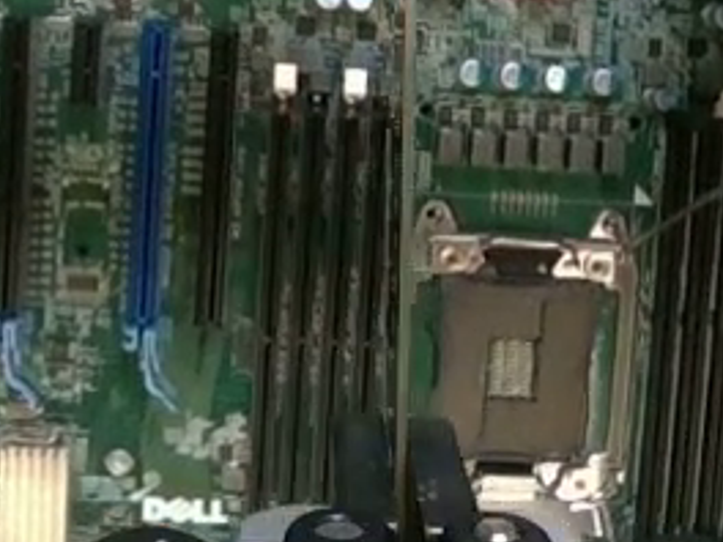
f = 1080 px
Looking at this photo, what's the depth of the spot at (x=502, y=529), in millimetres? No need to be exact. 117 millimeters
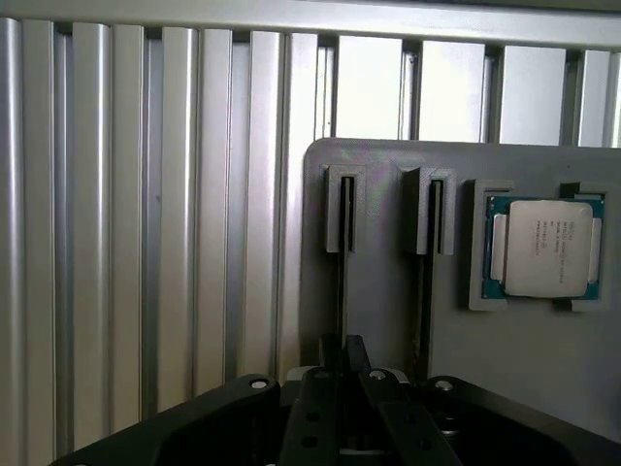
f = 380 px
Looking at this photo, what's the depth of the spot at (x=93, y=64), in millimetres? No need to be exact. 173 millimeters
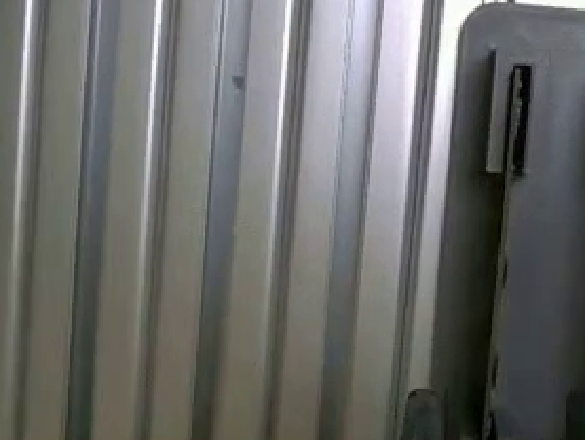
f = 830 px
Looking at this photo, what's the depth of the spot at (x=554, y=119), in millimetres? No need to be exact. 241 millimeters
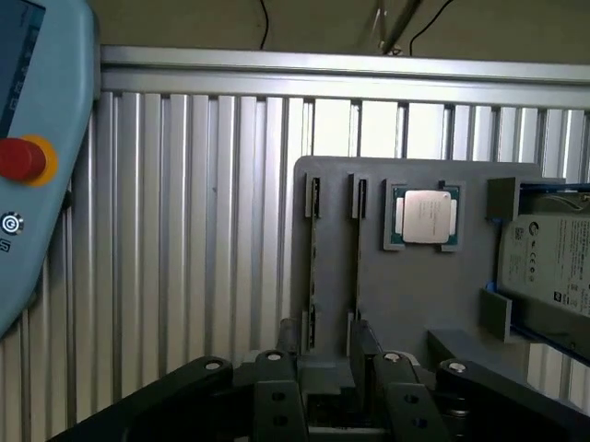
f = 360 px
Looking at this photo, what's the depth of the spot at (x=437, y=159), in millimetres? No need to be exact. 302 millimeters
